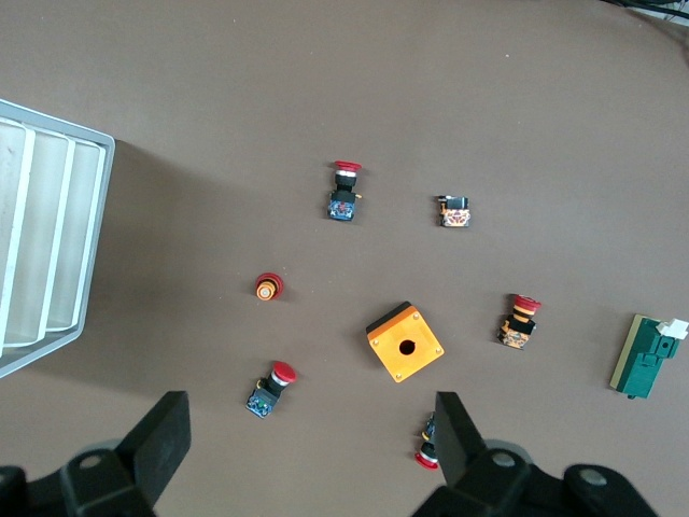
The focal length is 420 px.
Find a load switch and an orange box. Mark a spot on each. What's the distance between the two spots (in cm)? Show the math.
Load switch: pixel (649, 354), depth ≈ 61.0 cm
Orange box: pixel (404, 341), depth ≈ 56.6 cm
Difference across the image ≈ 37.0 cm
Depth difference = 61.0 - 56.6 = 4.4 cm
Straight-line distance = sqrt(difference across the image^2 + depth difference^2) = sqrt(37.0^2 + 4.4^2) = 37.3 cm
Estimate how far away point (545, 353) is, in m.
0.641
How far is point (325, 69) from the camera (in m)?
0.567
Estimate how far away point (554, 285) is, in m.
0.627
